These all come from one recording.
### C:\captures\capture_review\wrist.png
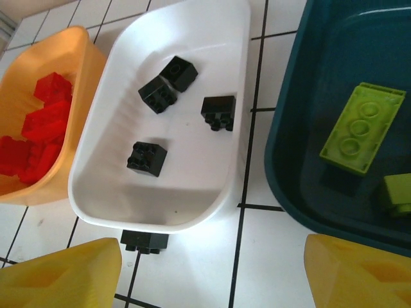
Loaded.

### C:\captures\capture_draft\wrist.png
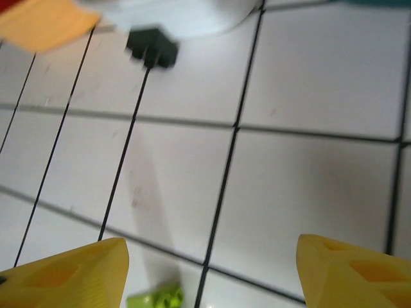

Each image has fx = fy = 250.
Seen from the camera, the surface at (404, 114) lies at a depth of 14cm.
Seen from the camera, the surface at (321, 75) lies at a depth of 17cm.
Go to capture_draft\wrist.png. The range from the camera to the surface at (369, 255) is 7cm.
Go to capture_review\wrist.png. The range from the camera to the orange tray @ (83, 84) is 30cm.
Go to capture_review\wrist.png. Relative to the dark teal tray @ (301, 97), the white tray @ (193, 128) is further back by 6cm.
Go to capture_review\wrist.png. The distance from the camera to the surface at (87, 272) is 7cm.
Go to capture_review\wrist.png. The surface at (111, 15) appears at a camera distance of 45cm.
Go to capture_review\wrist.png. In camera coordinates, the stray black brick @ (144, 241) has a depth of 22cm.
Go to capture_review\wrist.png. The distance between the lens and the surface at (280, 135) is 18cm.
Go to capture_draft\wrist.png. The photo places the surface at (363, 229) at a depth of 14cm.
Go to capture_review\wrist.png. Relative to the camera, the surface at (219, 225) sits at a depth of 23cm.
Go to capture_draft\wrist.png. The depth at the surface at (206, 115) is 20cm.
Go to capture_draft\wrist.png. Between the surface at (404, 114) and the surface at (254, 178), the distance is 9cm.
